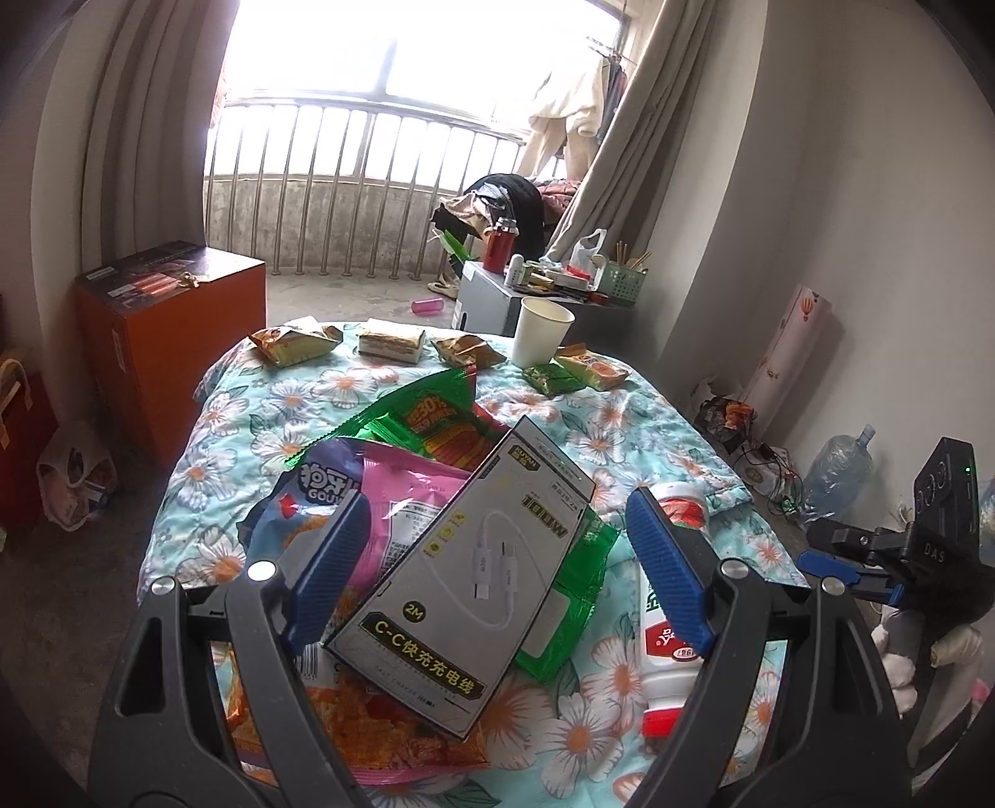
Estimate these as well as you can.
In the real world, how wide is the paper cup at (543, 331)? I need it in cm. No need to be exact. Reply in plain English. The real-world width of the paper cup at (543, 331) is close to 6cm.
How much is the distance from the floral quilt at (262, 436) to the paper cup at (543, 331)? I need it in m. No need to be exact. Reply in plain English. As the crow flies, the floral quilt at (262, 436) to the paper cup at (543, 331) is 0.34m.
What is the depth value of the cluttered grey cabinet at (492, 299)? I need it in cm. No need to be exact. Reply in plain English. From the viewpoint of this photo, the cluttered grey cabinet at (492, 299) is 119cm away.
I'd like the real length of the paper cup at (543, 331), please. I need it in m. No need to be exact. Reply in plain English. A ruler laid along the paper cup at (543, 331) would read about 0.09m.
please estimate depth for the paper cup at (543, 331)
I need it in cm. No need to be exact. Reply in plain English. The camera is separated from the paper cup at (543, 331) by 47cm.
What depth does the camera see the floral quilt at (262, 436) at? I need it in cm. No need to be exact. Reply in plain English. The floral quilt at (262, 436) has a depth from the camera of 28cm.
